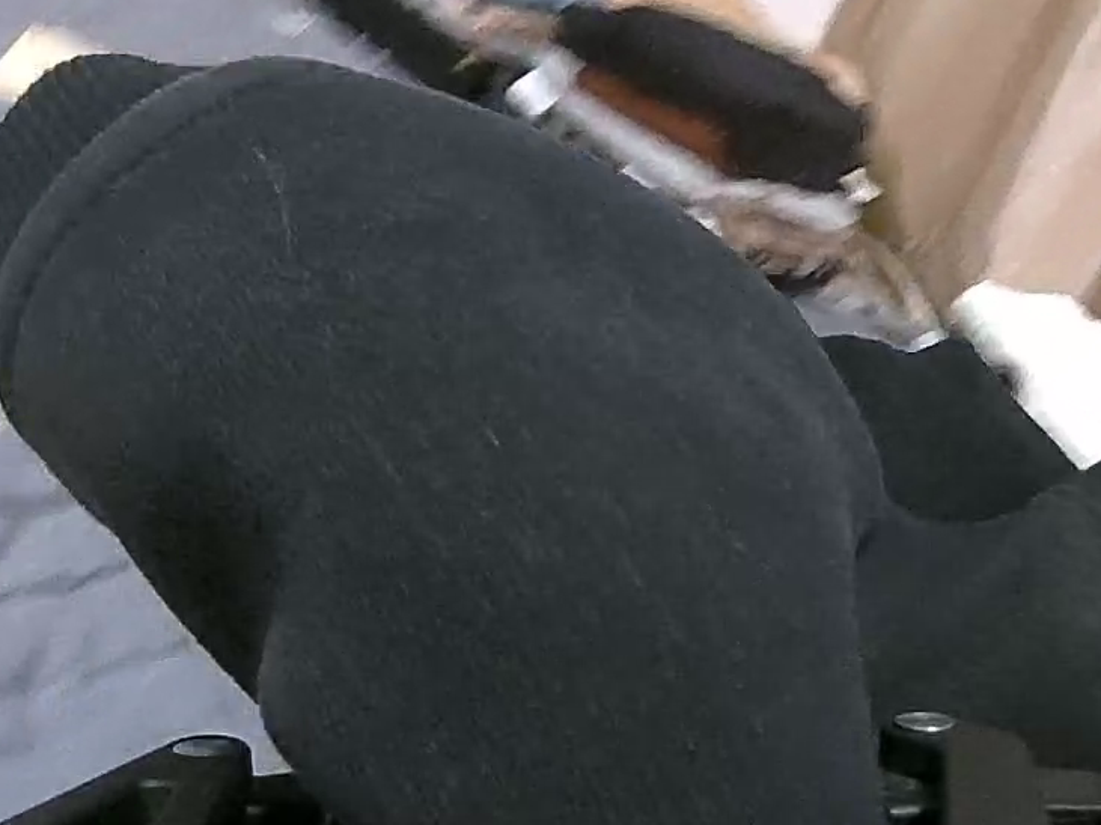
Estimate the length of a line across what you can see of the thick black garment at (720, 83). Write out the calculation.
True span ~ 27.6 cm
Opposite edges: (619, 9), (846, 174)
Span in pixels = sqrt((846 - 619)**2 + (174 - 9)**2) = 281 px
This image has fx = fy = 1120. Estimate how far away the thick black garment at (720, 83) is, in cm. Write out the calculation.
Depth = focal length * true span / span in pixels = 1120 * 27.6 / 281 = 110.0 cm
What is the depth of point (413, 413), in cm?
7.6
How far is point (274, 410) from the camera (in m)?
0.08
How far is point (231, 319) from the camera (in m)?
0.08
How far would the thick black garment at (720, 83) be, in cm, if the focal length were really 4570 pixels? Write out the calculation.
Depth = focal length * true span / span in pixels = 4570 * 27.6 / 281 = 448.9 cm
